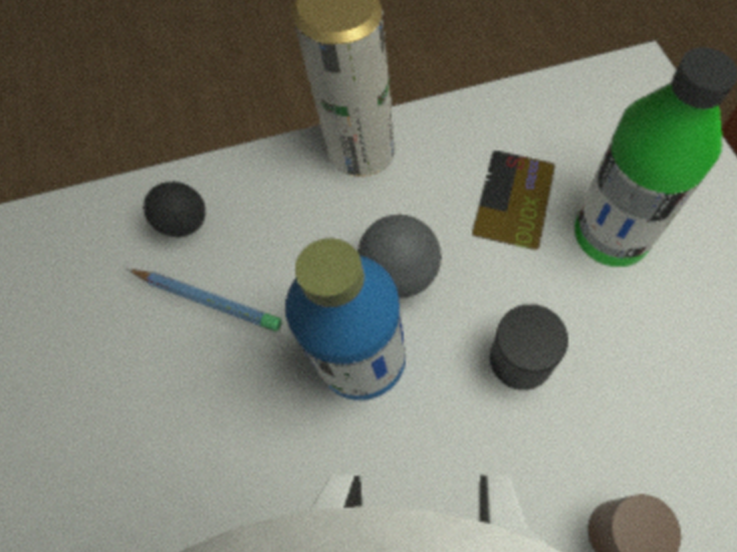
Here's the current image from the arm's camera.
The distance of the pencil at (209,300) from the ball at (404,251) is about 14.4 centimeters.
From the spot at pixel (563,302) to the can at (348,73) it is 21.3 centimeters.
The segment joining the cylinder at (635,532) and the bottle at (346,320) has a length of 19.2 centimeters.
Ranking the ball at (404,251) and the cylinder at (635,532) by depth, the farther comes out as the ball.
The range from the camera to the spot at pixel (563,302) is 38.1 centimeters.
